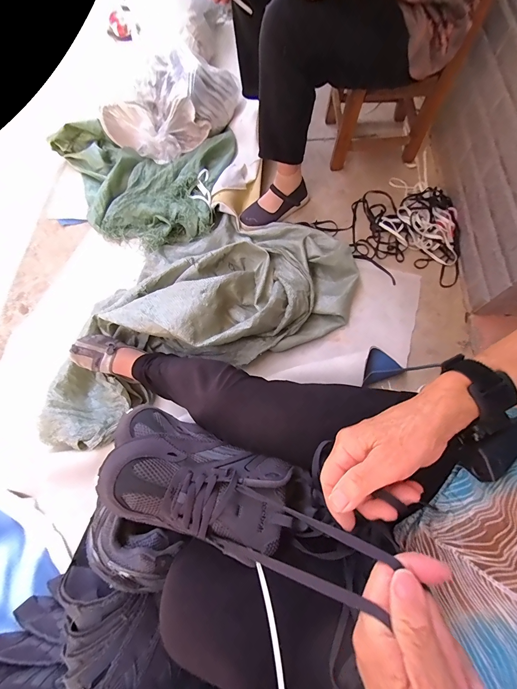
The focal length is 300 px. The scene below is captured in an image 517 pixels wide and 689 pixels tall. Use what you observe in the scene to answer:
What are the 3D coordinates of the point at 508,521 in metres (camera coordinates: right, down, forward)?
(0.211, 0.150, 0.255)

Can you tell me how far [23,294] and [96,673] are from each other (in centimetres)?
94.3

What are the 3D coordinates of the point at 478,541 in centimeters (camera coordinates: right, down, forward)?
(20.2, 18.1, 27.8)

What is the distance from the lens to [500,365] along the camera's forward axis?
0.817 feet

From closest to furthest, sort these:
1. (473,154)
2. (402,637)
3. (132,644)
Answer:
(402,637), (132,644), (473,154)

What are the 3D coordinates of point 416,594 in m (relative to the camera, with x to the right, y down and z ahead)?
(0.100, 0.158, 0.191)

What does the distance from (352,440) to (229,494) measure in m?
0.16

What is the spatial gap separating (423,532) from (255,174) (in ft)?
3.47

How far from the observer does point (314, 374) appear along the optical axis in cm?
69.4

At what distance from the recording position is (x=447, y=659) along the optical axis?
175 mm

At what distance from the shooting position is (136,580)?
1.235ft

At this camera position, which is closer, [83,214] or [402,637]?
[402,637]

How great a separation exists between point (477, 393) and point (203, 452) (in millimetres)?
294

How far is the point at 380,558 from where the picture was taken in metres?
0.21

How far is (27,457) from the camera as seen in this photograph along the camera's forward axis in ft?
2.35

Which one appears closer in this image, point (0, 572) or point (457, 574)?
point (457, 574)

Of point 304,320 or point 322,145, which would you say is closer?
point 304,320

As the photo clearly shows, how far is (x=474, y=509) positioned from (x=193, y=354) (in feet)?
2.10

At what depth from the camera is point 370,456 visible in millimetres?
237

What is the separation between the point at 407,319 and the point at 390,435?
2.160 feet

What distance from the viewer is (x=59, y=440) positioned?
25.94 inches

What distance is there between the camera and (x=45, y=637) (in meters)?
0.49

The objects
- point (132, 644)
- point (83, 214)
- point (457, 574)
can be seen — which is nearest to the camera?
point (457, 574)
